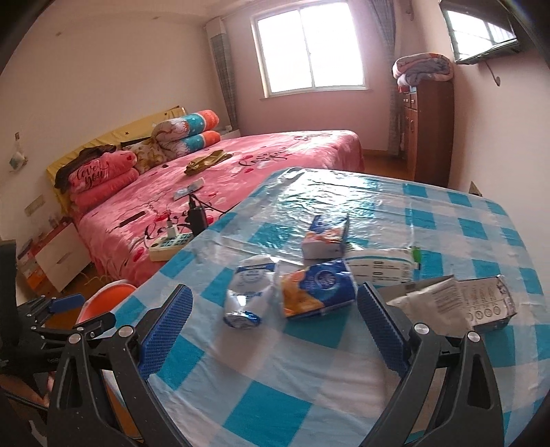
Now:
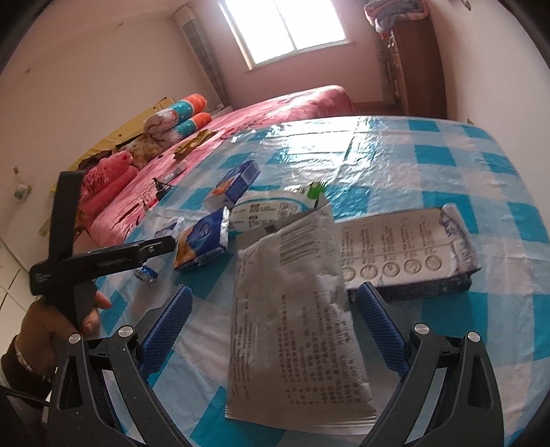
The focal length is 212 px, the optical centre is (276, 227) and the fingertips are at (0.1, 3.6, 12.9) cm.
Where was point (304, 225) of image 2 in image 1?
[448, 287]
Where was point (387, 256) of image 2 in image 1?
[475, 307]
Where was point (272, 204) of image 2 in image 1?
[395, 264]
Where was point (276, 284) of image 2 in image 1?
[439, 327]
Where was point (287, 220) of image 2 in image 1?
[427, 281]
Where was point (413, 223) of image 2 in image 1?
[485, 286]
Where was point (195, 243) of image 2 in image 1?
[317, 293]
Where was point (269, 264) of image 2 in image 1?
[428, 313]
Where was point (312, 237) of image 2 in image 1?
[457, 295]
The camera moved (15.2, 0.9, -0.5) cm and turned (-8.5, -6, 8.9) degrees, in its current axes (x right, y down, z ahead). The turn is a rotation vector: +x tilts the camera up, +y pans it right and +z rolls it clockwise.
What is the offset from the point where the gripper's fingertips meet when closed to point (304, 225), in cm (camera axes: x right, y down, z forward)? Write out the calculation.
Match in image 1: (448, 287)
Lens distortion: too large to triangulate
Depth by eye ≈ 12.7 cm
Right of the camera = (x - centre x) × depth / focal length = (304 - 276) × 12.7 / 212 = 1.7 cm
Down from the camera = (y - centre y) × depth / focal length = (225 - 227) × 12.7 / 212 = -0.1 cm
Offset = (right, down, depth) - fingertips = (1.7, -0.1, 12.7) - (0.1, 3.6, 12.9) = (1.6, -3.7, -0.2) cm
Would closing now pinch that exact spot? no
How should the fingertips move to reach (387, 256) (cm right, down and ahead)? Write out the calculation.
Match in image 1: (475, 307)
Lens distortion: too large to triangulate
Depth by eye ≈ 12.0 cm
Right of the camera ≈ 6.9 cm
Down from the camera ≈ 1.8 cm
Offset = (right, down, depth) - fingertips = (6.9, 1.8, 12.0) - (0.1, 3.6, 12.9) = (6.8, -1.8, -0.9) cm
Would closing now pinch that exact spot? no
